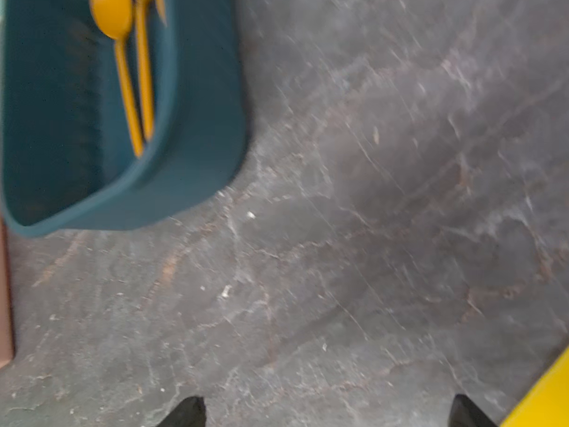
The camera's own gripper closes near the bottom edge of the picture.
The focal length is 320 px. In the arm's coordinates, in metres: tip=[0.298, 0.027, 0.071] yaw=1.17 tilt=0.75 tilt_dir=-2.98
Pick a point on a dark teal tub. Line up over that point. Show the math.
Dark teal tub: pixel (74, 178)
Where the gripper would land: (381, 370)
Offset right in the image ≈ -0.220 m
Offset up in the image ≈ 0.113 m
Image right, in the arm's axes = (cos(yaw), sin(yaw)) = (cos(1.17), sin(1.17)) = (0.390, 0.921)
Image up, in the arm's axes = (-sin(yaw), cos(yaw)) = (-0.921, 0.390)
Move = offset right · image right + offset up · image up = -0.220 · (0.390, 0.921) + 0.113 · (-0.921, 0.390) = (-0.190, -0.159) m
Goal = tip + move = (0.298, 0.027) + (-0.190, -0.159) = (0.108, -0.132) m
Length of the move = √((-0.190)² + (-0.159)²) = 0.248 m
Lined up to begin with (within 0.02 m)? 0.248 ≥ 0.02, so no
